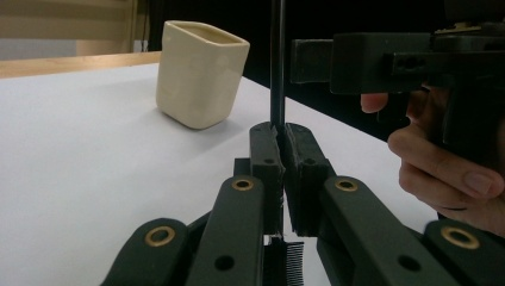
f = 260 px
### Tell me the width of the cup in the real world. Measure in mm. Answer in JSON.
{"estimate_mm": 95}

### Find the distance between the cup and the camera. Measure in mm. Answer in JSON.
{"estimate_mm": 268}

